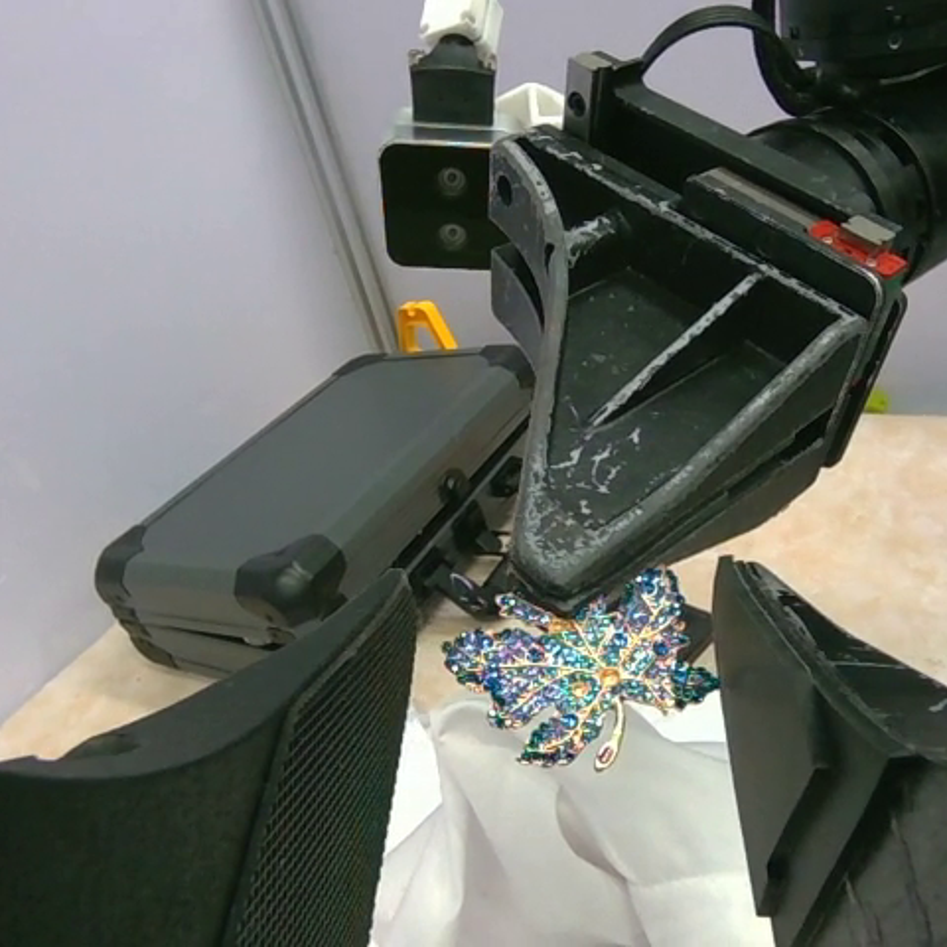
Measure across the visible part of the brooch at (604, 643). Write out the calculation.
Real size ≈ 3.8 cm
Opposite edges: (492, 725), (678, 591)
Size in the image = sqrt((678 - 492)^2 + (725 - 591)^2) = 229 px
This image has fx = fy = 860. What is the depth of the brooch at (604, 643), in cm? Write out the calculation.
Distance = focal length * real size / size in the image = 860 * 3.8 / 229 = 14.3 cm
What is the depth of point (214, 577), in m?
0.533
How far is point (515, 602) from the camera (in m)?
0.145
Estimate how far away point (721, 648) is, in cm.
14.5
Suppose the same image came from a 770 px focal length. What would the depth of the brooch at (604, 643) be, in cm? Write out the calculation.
Distance = focal length * real size / size in the image = 770 * 3.8 / 229 = 12.8 cm
